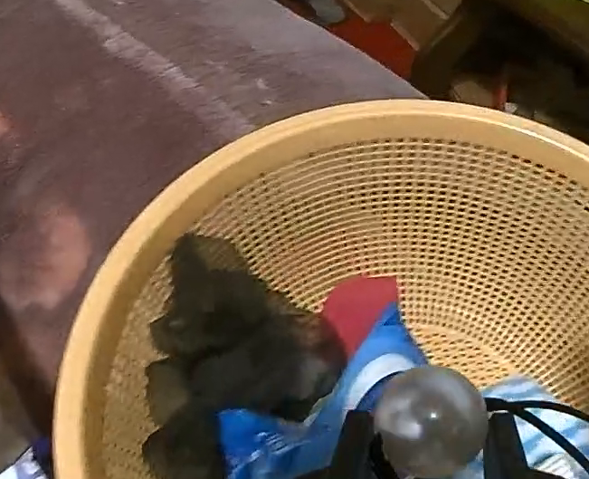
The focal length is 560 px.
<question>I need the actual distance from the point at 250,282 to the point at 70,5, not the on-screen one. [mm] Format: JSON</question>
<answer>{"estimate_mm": 399}</answer>
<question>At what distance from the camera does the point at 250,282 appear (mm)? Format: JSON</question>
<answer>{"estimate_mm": 212}</answer>
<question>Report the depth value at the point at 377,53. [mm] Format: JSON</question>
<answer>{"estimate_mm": 1327}</answer>
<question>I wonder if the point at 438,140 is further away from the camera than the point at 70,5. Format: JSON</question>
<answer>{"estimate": false}</answer>
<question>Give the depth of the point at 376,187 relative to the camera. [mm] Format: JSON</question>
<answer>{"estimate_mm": 270}</answer>
